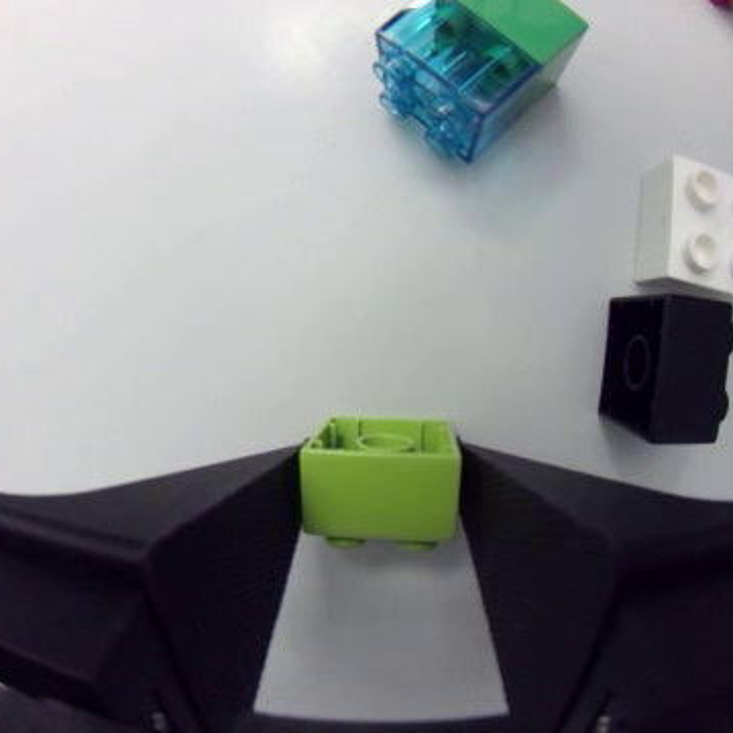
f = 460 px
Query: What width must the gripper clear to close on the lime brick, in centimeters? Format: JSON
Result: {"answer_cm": 3.1}
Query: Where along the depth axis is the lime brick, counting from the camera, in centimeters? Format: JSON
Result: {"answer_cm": 8.6}
